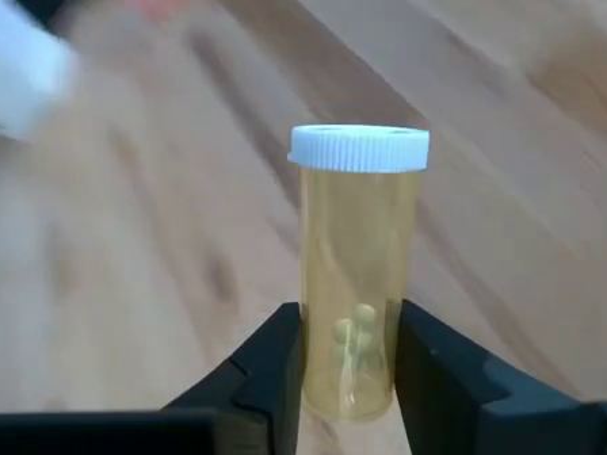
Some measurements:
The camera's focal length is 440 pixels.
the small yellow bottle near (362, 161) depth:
8 centimetres
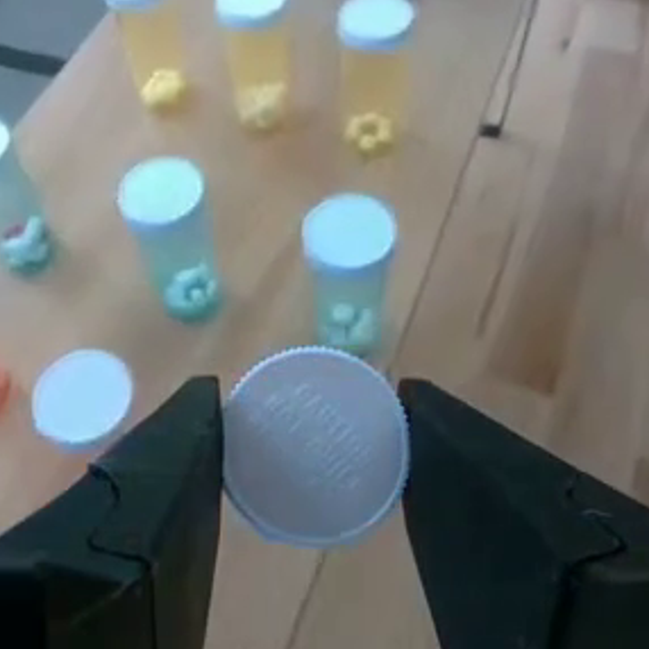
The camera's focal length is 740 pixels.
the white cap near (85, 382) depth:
19 centimetres
